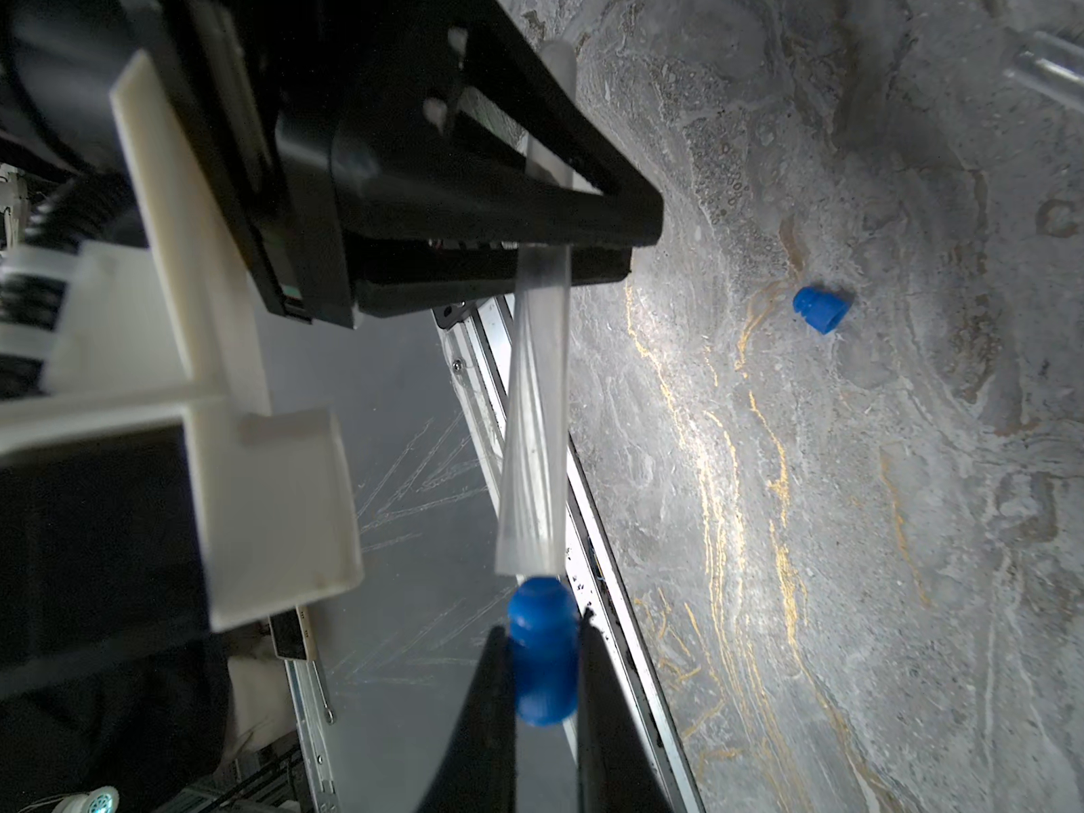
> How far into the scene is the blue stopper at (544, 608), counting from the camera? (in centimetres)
8.7 cm
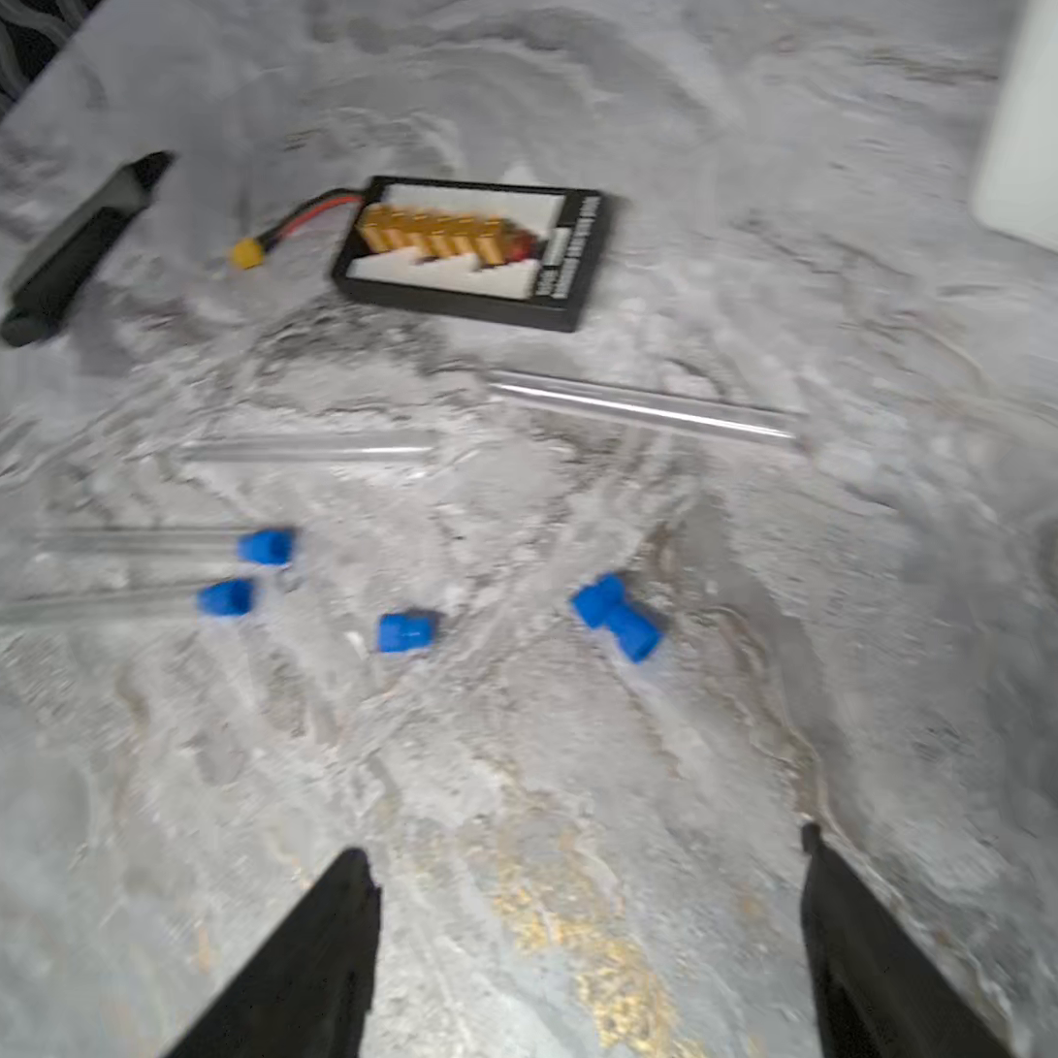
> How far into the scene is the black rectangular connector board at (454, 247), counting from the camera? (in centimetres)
33.9 cm
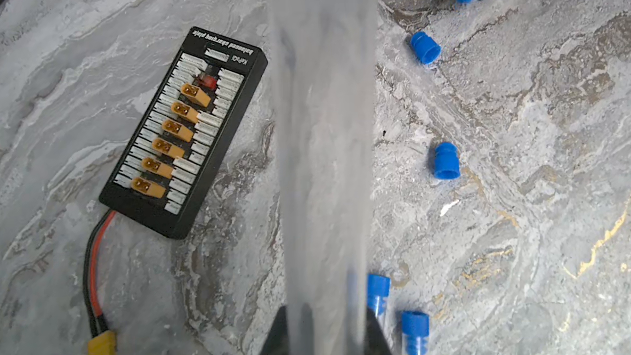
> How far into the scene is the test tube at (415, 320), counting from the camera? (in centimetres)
20.4 cm
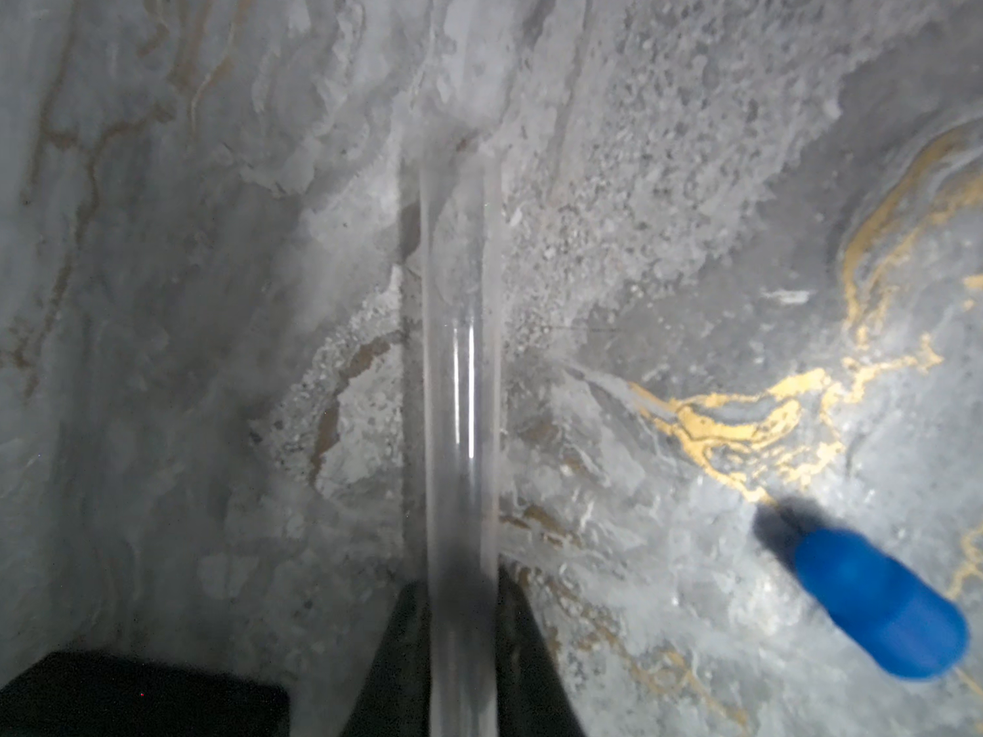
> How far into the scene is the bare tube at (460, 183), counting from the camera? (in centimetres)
8.0 cm
